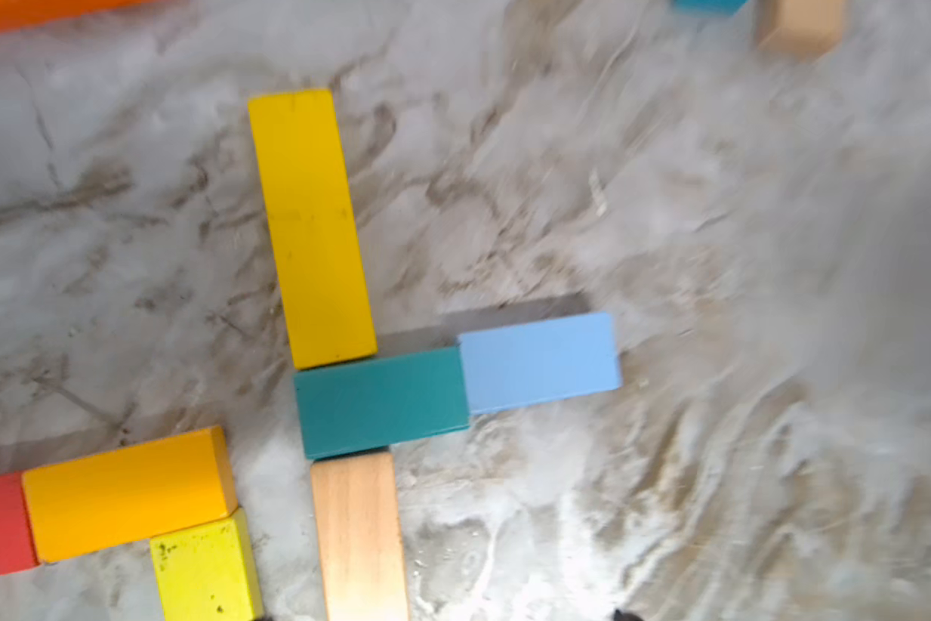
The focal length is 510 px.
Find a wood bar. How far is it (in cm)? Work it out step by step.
Location: (366, 588)
Endpoints: (324, 597), (407, 587)
Apparent size = √((407 − 324)² + (597 − 587)²) = 84 px
True size ≈ 2.9 cm
Distance from the camera = focal length × true size ÷ apparent size = 510 × 2.9 ÷ 84 = 17.6 cm
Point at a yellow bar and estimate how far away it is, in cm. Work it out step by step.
Location: (310, 228)
Endpoints: (270, 235), (354, 220)
Apparent size = √((354 − 270)² + (235 − 220)²) = 85 px
True size ≈ 2.9 cm
Distance from the camera = focal length × true size ÷ apparent size = 510 × 2.9 ÷ 85 = 17.4 cm
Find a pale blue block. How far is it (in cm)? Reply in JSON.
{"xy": [537, 360], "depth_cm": 19.0}
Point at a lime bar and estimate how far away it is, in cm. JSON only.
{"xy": [205, 604], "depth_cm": 17.2}
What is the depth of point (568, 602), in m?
0.205
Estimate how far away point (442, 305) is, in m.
0.200
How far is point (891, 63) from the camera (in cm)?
23.3
